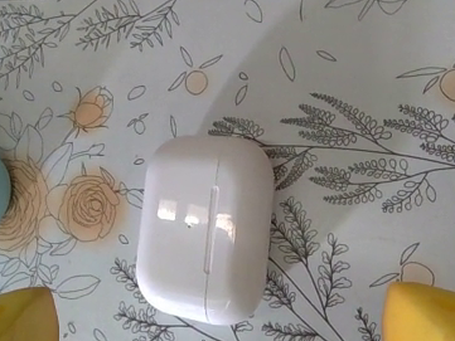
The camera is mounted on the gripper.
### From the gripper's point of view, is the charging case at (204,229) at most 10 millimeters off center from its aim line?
No.

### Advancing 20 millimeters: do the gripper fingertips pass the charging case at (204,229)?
No.

